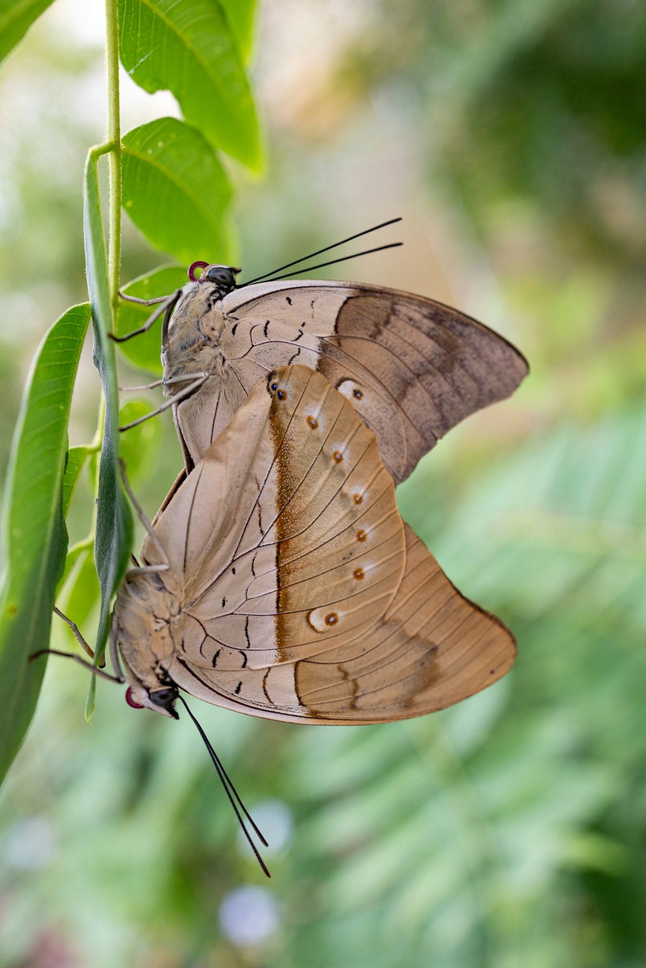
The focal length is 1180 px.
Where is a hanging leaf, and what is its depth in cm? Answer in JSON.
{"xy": [110, 474], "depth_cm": 15.8}
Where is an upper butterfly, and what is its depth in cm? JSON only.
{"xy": [339, 342], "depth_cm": 19.5}
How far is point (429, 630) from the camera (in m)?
0.196
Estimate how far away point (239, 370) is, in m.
0.192
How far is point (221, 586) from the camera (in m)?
0.190
